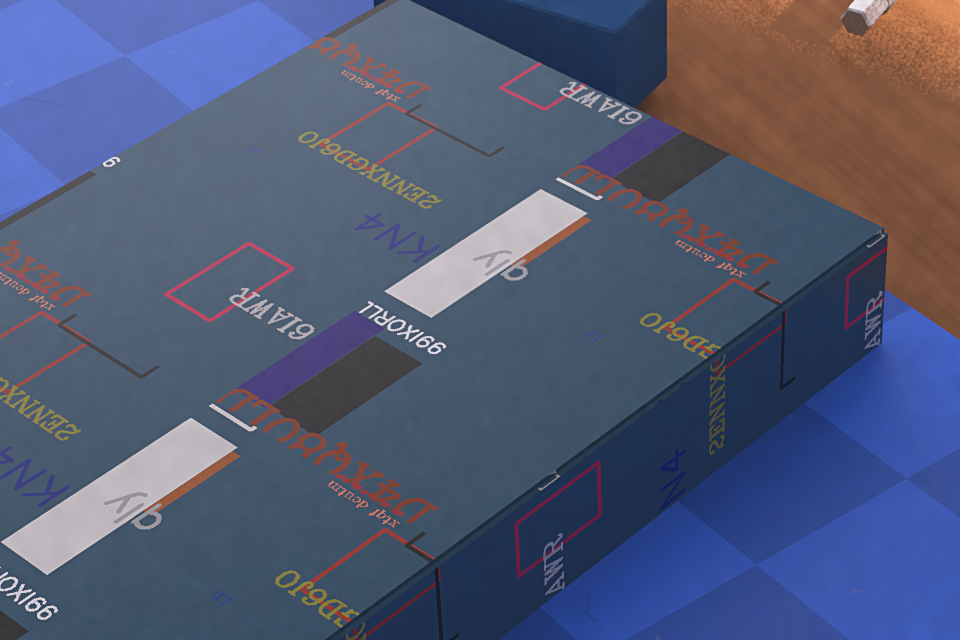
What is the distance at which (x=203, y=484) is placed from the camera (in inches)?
18.87

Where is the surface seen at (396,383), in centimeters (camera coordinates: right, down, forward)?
(-1.5, 1.1, 49.8)

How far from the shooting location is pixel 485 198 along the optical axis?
54.1 centimetres

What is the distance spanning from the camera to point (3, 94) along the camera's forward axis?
627mm

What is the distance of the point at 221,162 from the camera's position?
55.5 centimetres

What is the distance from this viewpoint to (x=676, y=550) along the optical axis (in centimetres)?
50.1

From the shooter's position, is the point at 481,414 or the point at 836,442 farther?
the point at 836,442

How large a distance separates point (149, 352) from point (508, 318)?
0.065 m

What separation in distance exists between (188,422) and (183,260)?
0.048 metres

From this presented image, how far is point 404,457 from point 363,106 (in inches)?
4.28

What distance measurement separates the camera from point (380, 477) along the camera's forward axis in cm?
47.9

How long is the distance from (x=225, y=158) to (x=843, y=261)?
4.88 inches

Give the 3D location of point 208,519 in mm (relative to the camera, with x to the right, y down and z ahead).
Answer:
(-45, 33, 472)

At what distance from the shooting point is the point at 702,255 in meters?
0.524

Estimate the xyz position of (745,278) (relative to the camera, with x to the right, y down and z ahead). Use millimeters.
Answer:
(49, -8, 518)

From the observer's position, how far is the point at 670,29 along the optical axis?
2.105 ft

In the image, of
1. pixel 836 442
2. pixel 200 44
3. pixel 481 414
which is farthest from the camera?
pixel 200 44

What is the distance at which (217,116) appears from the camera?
0.568 m

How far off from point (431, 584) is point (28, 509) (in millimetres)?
70

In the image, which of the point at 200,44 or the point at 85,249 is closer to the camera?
the point at 85,249

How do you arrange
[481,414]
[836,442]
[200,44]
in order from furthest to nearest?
1. [200,44]
2. [836,442]
3. [481,414]

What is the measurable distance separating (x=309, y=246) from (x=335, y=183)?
2.1 centimetres

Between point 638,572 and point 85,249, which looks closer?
point 638,572
